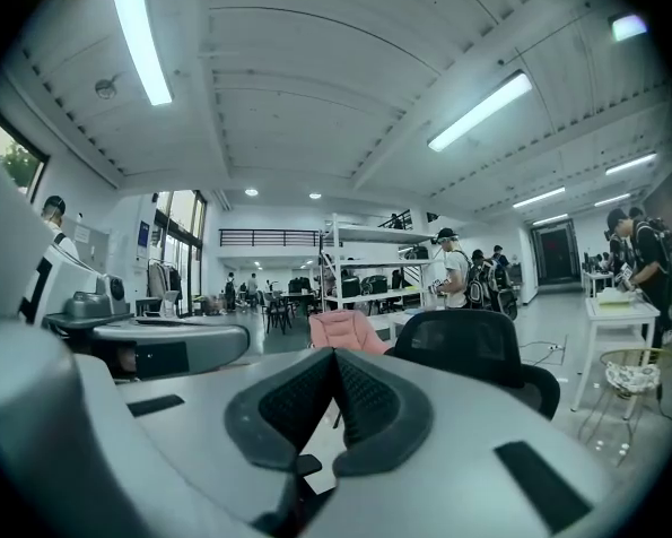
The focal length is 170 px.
Question: depth of the spot at pixel (284, 157)
(Unit: feet)
Answer: 6.6 feet.

Question: How much greater is the camera distance to the spot at pixel (294, 158) than to the spot at pixel (349, 138) in feet?
Answer: 1.0 feet.

Question: Locate a chair and estimate the distance from the camera (feet).
Answer: (469, 344), 1.1 feet

